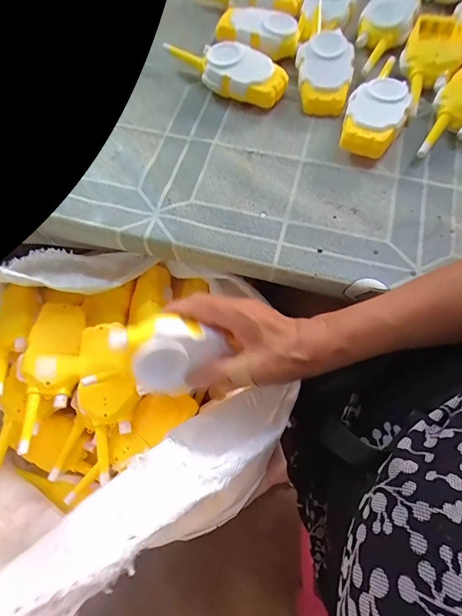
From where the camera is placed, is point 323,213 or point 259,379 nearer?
point 259,379

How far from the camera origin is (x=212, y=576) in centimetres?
81.8

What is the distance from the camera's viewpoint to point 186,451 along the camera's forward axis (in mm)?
281

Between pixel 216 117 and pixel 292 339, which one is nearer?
pixel 292 339

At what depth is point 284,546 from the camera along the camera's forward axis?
851mm

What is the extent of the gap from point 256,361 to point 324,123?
29.9 cm

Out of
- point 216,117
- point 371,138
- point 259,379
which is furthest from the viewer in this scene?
point 216,117

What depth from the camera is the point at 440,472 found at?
171 mm

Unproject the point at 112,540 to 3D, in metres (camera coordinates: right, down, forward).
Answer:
(-0.073, 0.143, 0.218)

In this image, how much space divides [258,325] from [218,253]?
10.8 cm

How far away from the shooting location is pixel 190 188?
382 mm

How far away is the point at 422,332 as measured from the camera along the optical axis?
0.908 ft

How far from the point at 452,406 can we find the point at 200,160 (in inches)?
13.14

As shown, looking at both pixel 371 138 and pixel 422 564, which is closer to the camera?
pixel 422 564

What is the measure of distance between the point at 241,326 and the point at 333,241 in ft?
0.487

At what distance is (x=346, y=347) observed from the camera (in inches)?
11.01

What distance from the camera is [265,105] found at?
410 mm

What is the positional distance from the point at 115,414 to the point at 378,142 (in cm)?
39.5

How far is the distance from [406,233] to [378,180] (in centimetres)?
7.0

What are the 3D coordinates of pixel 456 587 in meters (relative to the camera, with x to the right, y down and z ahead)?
(0.087, 0.108, 0.136)

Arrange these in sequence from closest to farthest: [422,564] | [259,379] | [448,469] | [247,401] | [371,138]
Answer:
1. [422,564]
2. [448,469]
3. [259,379]
4. [247,401]
5. [371,138]

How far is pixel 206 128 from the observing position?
16.13 inches

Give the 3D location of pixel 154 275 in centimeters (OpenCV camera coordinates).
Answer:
(-9.3, -3.9, 42.7)
